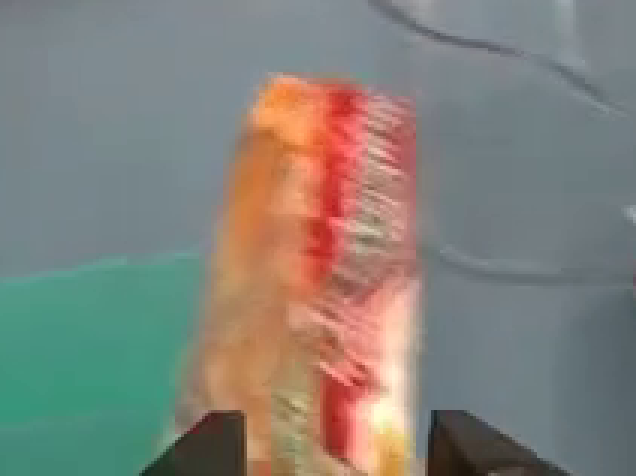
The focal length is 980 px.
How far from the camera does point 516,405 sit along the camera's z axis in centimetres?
27.3

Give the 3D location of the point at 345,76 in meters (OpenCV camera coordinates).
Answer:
(0.009, -0.055, 0.346)

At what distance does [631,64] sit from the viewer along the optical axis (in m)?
0.337

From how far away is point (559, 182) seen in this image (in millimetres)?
313

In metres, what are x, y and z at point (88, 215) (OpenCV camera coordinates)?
(-0.076, -0.007, 0.322)

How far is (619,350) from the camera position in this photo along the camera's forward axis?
28.0cm

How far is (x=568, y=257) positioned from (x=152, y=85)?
0.514ft

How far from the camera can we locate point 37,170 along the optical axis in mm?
335

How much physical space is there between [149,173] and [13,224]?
0.158 feet

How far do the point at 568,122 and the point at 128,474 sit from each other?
0.179 m

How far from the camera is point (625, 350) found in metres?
0.280

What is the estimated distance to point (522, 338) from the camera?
0.932ft

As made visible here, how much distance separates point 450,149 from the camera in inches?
12.76

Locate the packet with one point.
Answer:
(318,332)

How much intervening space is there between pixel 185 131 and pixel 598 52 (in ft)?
0.468
